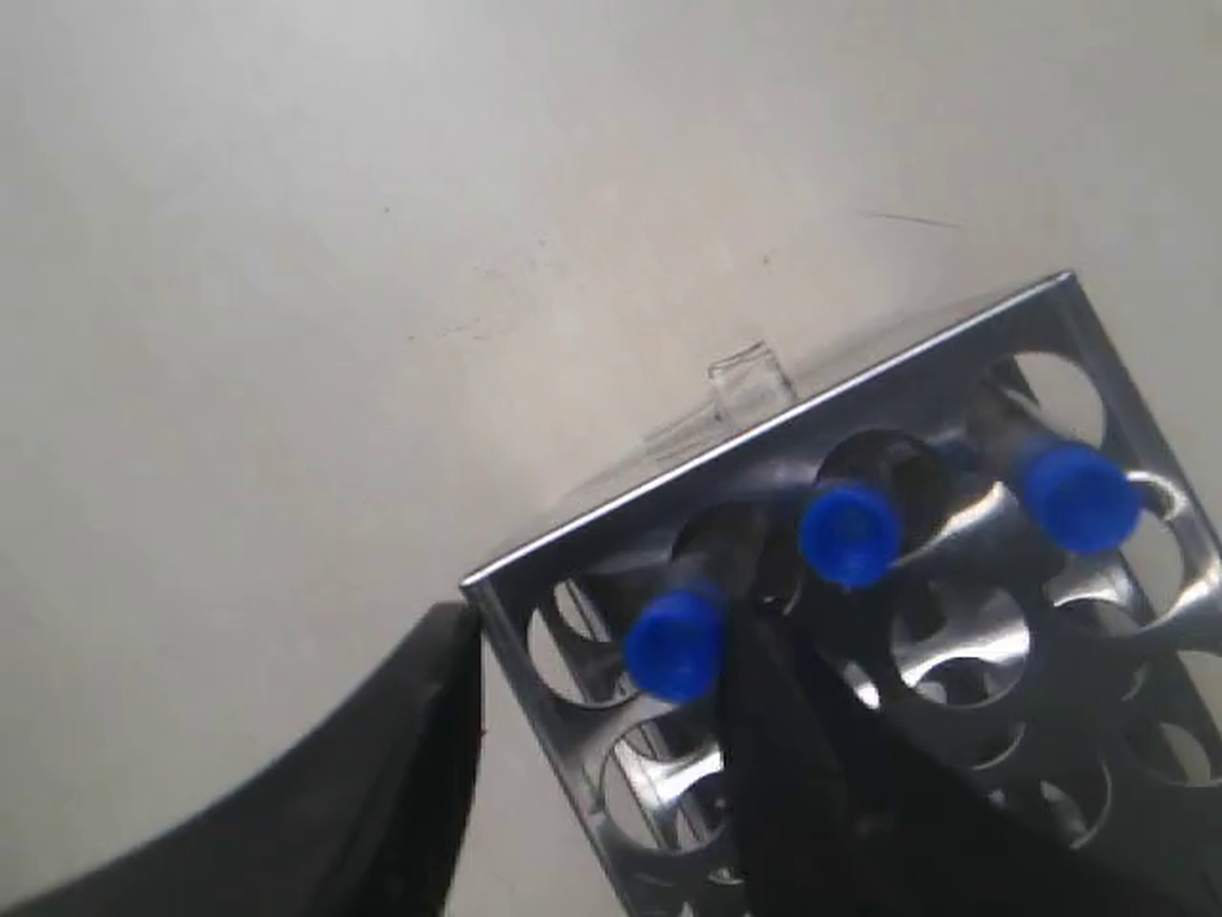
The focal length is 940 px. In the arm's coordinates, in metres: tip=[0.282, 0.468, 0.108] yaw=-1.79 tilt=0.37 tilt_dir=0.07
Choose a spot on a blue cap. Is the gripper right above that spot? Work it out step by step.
Blue cap: at (850, 533)
Where the gripper would land: (622, 617)
Error right in the image: about 0.030 m
Error up in the image: about 0.019 m
Image right, in the arm's axes = (cos(yaw), sin(yaw)) = (cos(-1.79), sin(-1.79)) = (-0.217, -0.976)
Image up, in the arm's axes = (-sin(yaw), cos(yaw)) = (0.976, -0.217)
Move = error right * image right + error up * image up = 0.030 * (-0.217, -0.976) + 0.019 * (0.976, -0.217) = (0.012, -0.033) m
New position = tip + move = (0.282, 0.468) + (0.012, -0.033) = (0.294, 0.435) m
Distance to move = sqrt(0.012^2 + (-0.033)^2) = 0.035 m
Lined up (within 0.02 m)? 0.035 >= 0.02, so no
